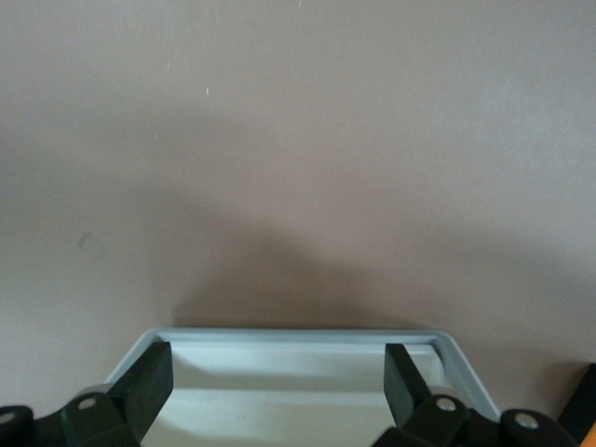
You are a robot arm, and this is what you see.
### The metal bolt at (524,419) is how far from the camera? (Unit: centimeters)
9.6 centimetres

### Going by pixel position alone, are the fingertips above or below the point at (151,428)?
above

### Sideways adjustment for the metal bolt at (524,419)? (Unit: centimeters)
7.1 centimetres right

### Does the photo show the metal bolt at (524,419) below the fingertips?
yes

